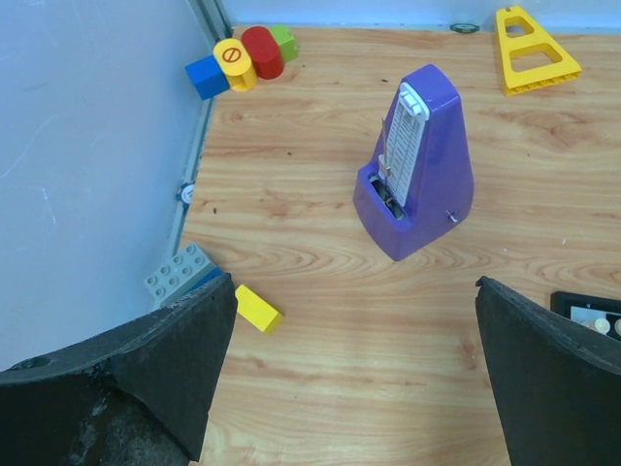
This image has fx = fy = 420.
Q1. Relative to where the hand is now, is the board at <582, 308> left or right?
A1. right

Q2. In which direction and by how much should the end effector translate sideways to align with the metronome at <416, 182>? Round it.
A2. right by 5 cm

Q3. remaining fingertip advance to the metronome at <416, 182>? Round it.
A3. 17 cm

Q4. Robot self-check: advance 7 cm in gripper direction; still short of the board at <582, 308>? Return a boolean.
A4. true

